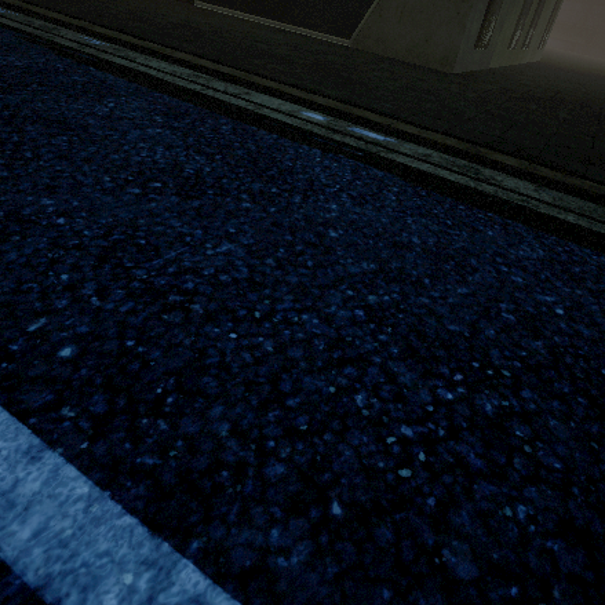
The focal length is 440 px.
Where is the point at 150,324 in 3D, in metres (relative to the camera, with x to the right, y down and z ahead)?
(-0.46, 0.06, 1.40)

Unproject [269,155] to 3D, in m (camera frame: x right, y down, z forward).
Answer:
(-0.20, -0.95, 2.81)

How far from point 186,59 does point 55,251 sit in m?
4.03

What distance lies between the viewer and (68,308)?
141cm

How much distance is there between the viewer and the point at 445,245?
214 cm

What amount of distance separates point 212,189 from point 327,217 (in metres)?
0.60

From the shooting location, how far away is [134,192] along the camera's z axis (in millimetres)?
2103

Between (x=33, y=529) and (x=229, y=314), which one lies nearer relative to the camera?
(x=33, y=529)

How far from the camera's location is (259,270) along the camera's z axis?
1.72 metres

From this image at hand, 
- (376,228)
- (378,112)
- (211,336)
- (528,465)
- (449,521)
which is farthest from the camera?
(378,112)

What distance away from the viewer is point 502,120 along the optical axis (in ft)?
15.8

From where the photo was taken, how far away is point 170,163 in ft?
8.04

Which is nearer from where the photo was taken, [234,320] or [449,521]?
[449,521]

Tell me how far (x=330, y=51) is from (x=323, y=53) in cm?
39

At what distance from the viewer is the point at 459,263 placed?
201 centimetres

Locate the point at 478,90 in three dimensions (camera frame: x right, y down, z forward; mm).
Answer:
(2752, -3313, 6553)

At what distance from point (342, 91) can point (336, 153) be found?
2034mm

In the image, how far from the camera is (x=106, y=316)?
1400mm

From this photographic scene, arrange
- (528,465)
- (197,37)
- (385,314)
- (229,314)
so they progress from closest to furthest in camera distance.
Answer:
(528,465), (229,314), (385,314), (197,37)

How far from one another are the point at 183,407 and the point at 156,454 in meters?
0.14

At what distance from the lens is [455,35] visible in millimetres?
7451

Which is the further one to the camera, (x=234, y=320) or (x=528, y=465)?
(x=234, y=320)

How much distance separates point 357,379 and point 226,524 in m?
0.55
